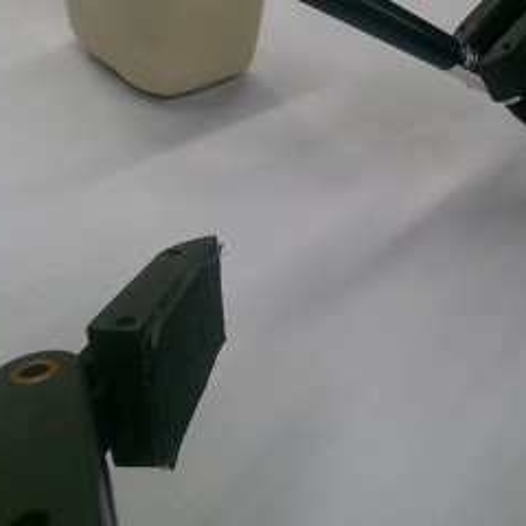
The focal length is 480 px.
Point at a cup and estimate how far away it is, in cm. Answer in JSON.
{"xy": [165, 38], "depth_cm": 22.2}
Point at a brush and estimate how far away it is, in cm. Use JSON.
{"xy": [419, 38], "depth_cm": 16.7}
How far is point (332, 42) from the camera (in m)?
0.35
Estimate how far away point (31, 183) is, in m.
0.20
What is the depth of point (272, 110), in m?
0.28
